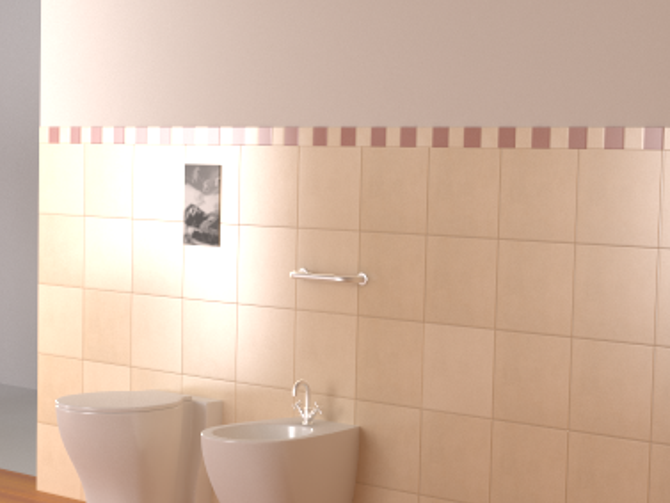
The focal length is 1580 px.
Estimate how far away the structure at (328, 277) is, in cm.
501.8
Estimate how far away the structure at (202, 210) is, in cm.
541.5
